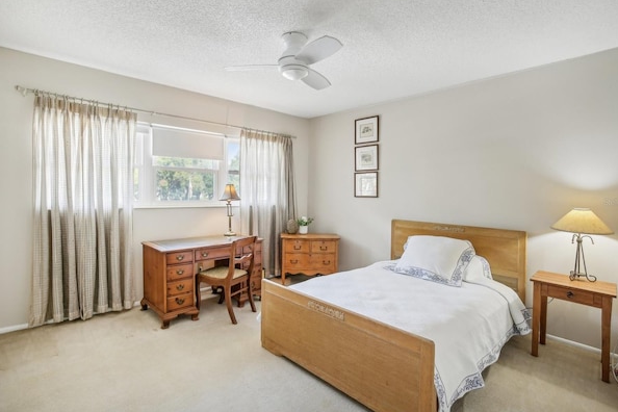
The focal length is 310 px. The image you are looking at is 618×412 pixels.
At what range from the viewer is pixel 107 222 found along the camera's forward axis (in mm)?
3274

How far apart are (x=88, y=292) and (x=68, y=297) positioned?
6.8 inches

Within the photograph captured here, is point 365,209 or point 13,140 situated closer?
point 13,140

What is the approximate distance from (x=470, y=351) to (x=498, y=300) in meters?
0.83

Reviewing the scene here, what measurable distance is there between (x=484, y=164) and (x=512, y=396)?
2.17 m

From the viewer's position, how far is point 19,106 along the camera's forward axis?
2.82 meters

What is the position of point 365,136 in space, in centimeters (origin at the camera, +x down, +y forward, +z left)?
(-99, 438, -81)

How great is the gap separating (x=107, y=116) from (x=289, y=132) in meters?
2.50

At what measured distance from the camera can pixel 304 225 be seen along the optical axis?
470cm

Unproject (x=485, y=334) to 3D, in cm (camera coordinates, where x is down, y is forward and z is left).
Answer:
(92, 223, -127)

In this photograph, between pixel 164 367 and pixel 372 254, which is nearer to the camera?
pixel 164 367

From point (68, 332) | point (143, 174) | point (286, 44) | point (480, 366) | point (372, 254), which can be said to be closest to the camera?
point (480, 366)

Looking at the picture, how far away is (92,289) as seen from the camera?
3.15m

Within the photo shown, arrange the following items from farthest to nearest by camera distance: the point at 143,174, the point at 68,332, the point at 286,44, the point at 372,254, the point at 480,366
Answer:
the point at 372,254
the point at 143,174
the point at 68,332
the point at 286,44
the point at 480,366

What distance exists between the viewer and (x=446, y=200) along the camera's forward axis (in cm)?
360

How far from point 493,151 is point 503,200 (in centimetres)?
52

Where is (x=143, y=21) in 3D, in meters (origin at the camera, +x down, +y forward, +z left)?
(-1.36, 2.24, 1.22)

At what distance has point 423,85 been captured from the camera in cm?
351

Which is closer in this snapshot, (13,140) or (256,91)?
(13,140)

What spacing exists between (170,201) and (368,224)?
266cm

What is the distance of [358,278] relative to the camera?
2984 millimetres

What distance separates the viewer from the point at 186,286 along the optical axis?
320 cm

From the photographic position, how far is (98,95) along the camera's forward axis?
126 inches
